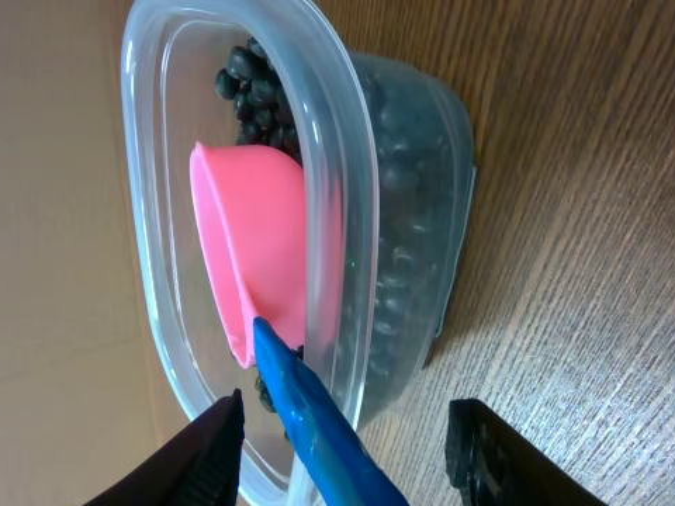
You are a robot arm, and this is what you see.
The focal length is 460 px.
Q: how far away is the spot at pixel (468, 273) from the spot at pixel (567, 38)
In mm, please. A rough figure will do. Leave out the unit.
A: 76
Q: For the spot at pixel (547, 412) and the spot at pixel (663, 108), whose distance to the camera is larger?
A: spot at pixel (547, 412)
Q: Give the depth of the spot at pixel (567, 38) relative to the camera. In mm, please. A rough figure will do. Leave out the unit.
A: 114
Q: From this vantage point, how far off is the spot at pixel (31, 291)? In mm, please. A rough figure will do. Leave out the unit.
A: 451
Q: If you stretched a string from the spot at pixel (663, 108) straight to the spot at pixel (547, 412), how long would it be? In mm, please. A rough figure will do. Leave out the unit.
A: 95
